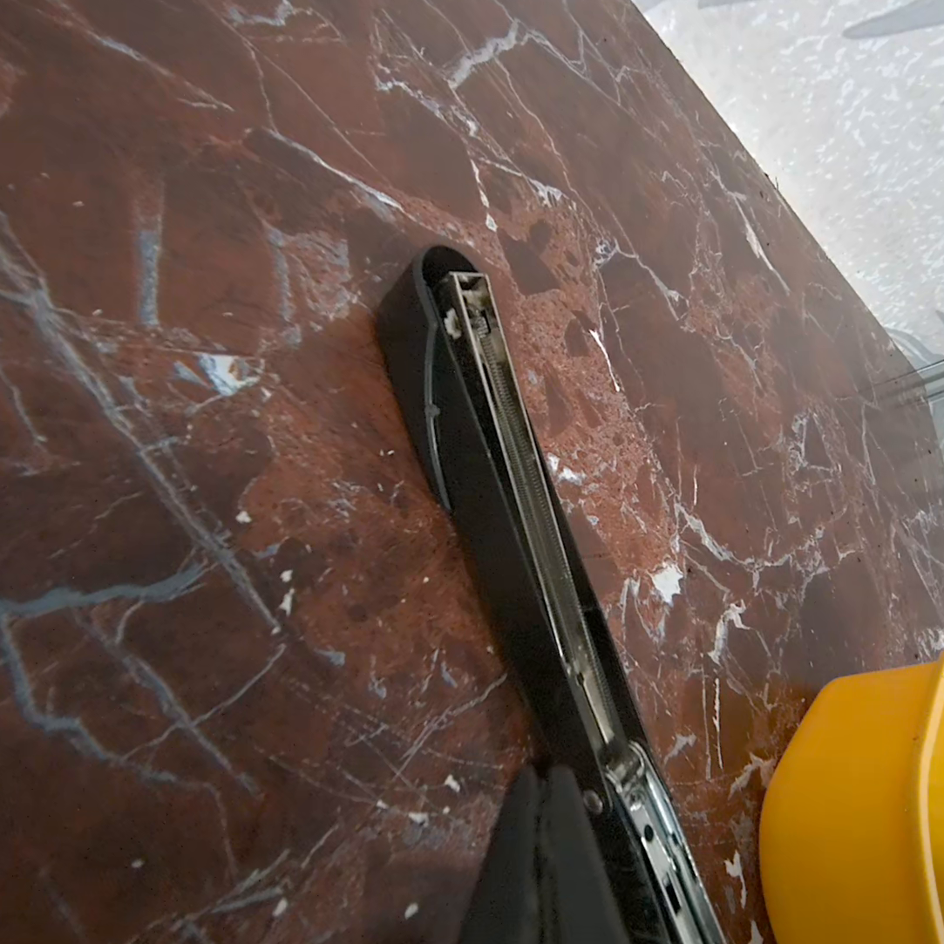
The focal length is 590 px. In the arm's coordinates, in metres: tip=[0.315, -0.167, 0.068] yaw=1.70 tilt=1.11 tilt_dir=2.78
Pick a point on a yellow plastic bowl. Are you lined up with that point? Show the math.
Yellow plastic bowl: pixel (914, 886)
Where the gripper would land if lowered vertically: (356, 798)
Offset right in the picture ≈ 0.156 m
Offset up in the picture ≈ -0.027 m
Picture right, in the arm's axes = (cos(yaw), sin(yaw)) = (cos(1.70), sin(1.70)) = (-0.129, 0.992)
Picture up, in the arm's axes = (-sin(yaw), cos(yaw)) = (-0.992, -0.129)
Move = offset right × picture right + offset up × picture up = 0.156 × (-0.129, 0.992) + (-0.027) × (-0.992, -0.129) = (0.007, 0.158) m
New position = tip + move = (0.315, -0.167) + (0.007, 0.158) = (0.322, -0.009) m
Length of the move = √(0.007² + 0.158²) = 0.158 m
Lined up (within 0.02 m)? 0.158 ≥ 0.02, so no
